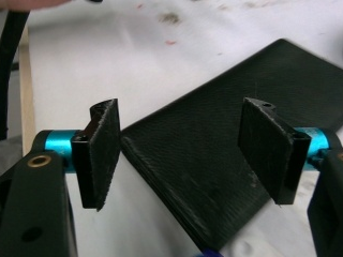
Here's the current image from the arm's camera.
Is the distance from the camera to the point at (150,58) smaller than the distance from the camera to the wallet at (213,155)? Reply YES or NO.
NO

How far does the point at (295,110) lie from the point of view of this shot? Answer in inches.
The point at (295,110) sits about 6.8 inches away.

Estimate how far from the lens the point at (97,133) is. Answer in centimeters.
8.2 centimeters, roughly.

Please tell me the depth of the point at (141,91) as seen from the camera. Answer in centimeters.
20.7 centimeters, roughly.

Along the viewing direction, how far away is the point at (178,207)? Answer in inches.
5.1 inches from the camera.

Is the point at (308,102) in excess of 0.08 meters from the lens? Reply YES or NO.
YES

